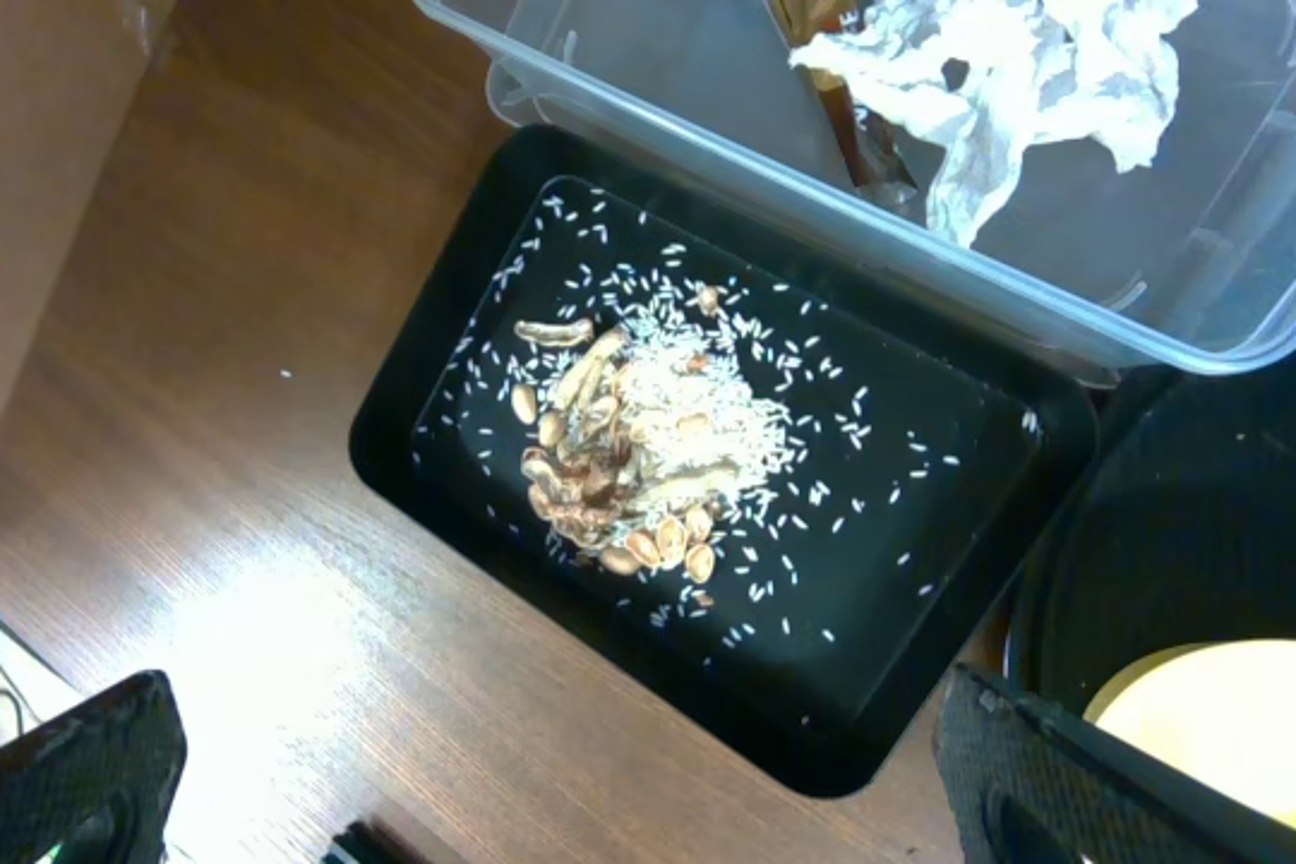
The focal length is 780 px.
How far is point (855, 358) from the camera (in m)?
0.336
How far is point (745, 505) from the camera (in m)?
0.350
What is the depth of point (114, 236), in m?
0.487
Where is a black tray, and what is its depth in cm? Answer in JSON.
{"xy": [807, 694], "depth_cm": 33.9}
